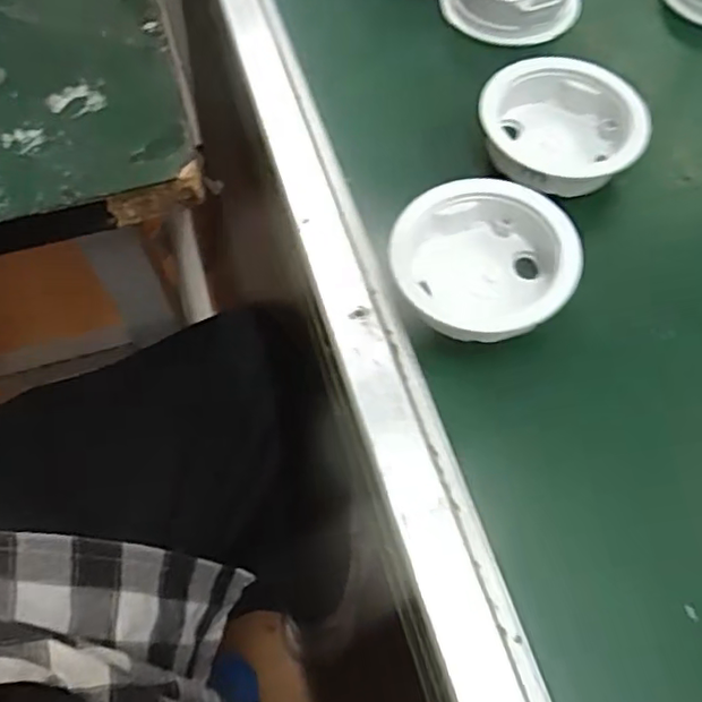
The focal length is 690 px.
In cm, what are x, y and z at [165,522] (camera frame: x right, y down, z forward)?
(-13.5, 12.5, 50.3)

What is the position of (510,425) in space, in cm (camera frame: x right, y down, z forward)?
(17.7, 8.3, 77.1)

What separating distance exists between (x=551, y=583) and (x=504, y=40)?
0.565 m

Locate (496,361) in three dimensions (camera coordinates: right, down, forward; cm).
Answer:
(16.1, 1.2, 76.7)

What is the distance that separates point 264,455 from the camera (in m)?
0.523

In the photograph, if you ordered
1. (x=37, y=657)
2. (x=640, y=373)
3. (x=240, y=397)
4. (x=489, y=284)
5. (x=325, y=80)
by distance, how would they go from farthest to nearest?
(x=640, y=373), (x=240, y=397), (x=325, y=80), (x=37, y=657), (x=489, y=284)

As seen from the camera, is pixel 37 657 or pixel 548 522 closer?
pixel 37 657

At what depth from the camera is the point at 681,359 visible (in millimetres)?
725

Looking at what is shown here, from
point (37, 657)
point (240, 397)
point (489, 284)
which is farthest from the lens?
point (240, 397)

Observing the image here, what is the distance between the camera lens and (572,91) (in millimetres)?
328

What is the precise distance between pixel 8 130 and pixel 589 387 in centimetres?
60.4

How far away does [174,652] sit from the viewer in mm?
436

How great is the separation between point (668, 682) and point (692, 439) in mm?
238

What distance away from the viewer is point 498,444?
0.772m

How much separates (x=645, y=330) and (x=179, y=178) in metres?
0.547

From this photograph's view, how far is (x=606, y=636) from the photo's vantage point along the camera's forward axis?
2.284ft

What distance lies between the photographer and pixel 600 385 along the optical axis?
749 millimetres

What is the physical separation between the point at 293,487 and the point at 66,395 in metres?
0.176

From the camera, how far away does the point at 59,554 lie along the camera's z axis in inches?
15.36

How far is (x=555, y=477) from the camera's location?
29.87 inches

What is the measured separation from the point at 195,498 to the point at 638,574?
1.552ft

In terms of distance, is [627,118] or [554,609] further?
[554,609]

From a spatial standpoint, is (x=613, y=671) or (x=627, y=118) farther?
(x=613, y=671)
